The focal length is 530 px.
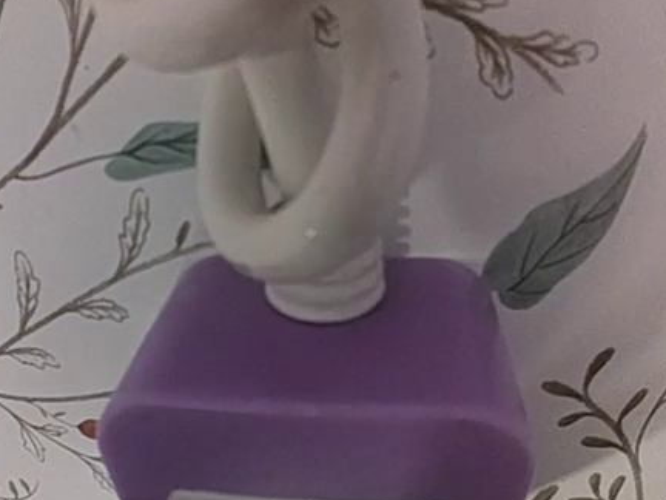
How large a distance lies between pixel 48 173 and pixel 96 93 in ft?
0.05

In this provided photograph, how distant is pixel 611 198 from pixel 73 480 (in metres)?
0.12

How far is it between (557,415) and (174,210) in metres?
0.07

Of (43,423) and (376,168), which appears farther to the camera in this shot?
(43,423)

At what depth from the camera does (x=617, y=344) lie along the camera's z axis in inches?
3.03

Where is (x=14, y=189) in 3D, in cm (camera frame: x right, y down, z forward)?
(-5.0, -1.0, 7.3)

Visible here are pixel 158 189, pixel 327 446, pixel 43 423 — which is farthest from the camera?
pixel 43 423

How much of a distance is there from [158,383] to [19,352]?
54 mm

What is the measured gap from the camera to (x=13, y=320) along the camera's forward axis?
84 millimetres

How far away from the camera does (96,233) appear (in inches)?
2.97

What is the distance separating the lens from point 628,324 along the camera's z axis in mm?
75

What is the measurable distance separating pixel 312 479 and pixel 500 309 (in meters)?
0.04

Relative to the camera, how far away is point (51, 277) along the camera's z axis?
79mm

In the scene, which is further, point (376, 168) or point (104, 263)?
point (104, 263)

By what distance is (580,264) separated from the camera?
7.2 centimetres

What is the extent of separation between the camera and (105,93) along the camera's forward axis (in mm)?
66

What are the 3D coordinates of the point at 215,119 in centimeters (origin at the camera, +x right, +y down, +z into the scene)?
(-1.4, -1.6, 6.2)

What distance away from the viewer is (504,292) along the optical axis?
7.5 cm

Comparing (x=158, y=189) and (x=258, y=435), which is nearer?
(x=258, y=435)

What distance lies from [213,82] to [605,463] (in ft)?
0.32

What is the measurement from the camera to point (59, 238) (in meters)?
0.08

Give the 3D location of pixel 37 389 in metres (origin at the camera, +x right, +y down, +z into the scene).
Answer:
(-0.059, 0.027, 0.091)

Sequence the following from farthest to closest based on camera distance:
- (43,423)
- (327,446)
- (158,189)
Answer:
(43,423) > (158,189) > (327,446)
